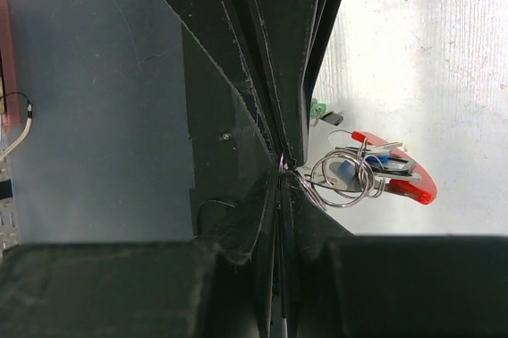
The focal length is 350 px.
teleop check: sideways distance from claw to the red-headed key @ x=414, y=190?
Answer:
right 6.1 centimetres
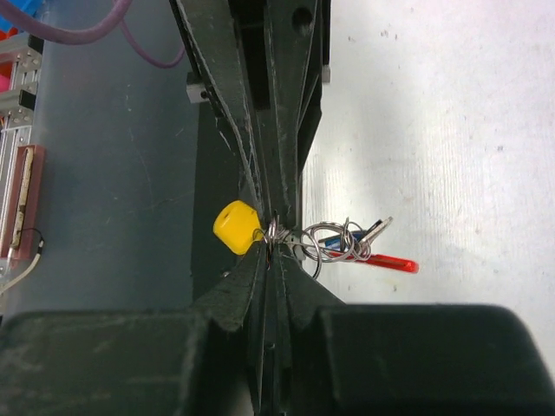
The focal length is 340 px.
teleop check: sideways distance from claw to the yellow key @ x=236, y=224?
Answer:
left 1.6 centimetres
